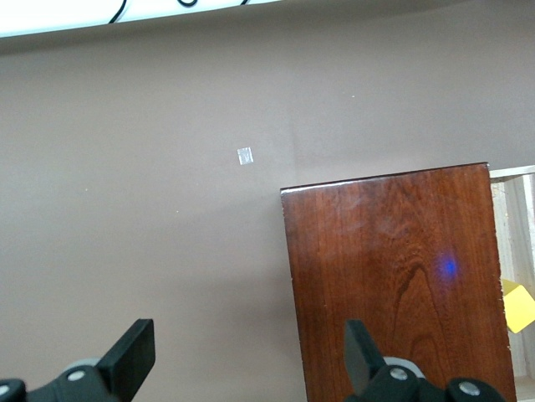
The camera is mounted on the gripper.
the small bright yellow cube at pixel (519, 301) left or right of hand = right
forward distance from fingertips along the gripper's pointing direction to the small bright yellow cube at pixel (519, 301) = 0.261 m
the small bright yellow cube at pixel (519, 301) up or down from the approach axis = down
